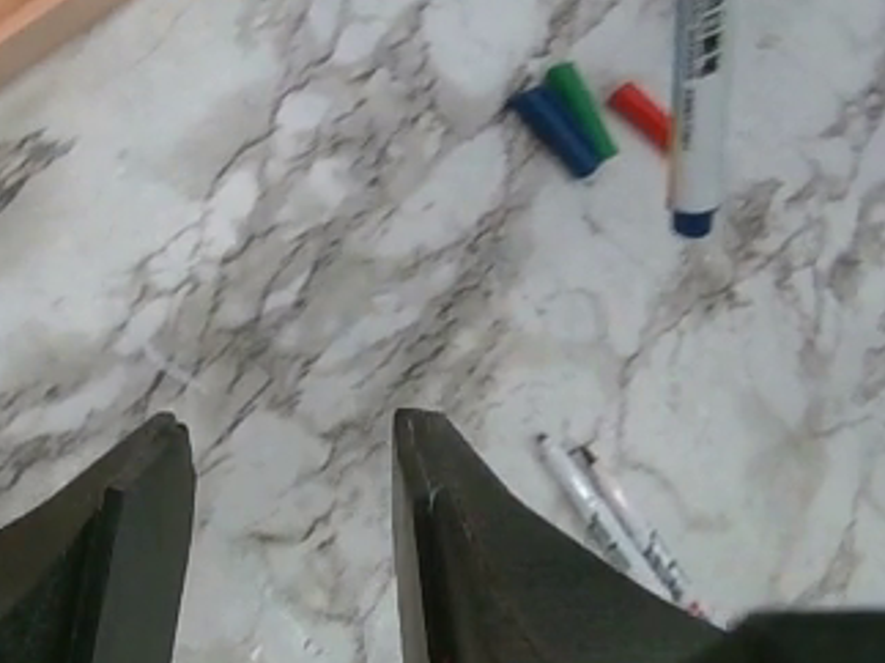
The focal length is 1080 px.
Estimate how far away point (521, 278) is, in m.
0.40
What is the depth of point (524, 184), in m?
0.41
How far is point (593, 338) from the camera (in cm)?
40.3
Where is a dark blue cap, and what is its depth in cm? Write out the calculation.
Pixel: (541, 110)
Edges: (524, 91), (593, 168)
Span in the image = √((593 - 524)² + (168 - 91)²) = 103 px
True span ≈ 4.0 cm
Distance = focal length × true span / span in the image = 1080 × 4.0 / 103 = 41.9 cm
